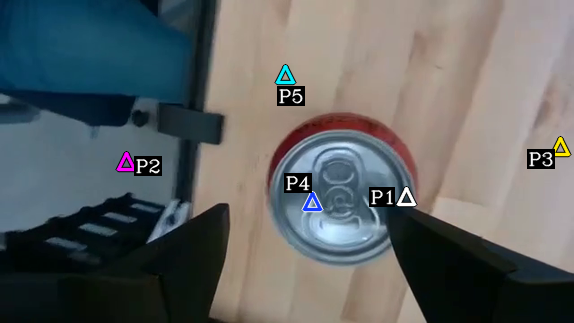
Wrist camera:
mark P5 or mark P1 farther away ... Mark P5
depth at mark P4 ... 10.7 centimetres
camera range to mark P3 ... 19.8 centimetres
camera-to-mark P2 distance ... 101.4 centimetres
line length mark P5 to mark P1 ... 15.0 centimetres
